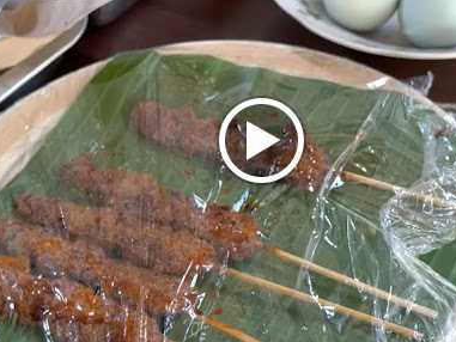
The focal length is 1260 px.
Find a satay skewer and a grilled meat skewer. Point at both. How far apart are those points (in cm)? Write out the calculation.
Satay skewer: pixel (163, 251), depth ≈ 59.0 cm
Grilled meat skewer: pixel (92, 268), depth ≈ 58.3 cm
Difference in the image plane ≈ 3.3 cm
Depth difference = 59.0 − 58.3 = 0.7 cm
Straight-line distance = √(difference in the image plane² + depth difference²) = √(3.3² + 0.7²) = 3.4 cm
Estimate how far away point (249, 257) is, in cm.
59.2
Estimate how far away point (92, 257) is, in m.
0.588
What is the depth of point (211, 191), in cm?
62.2
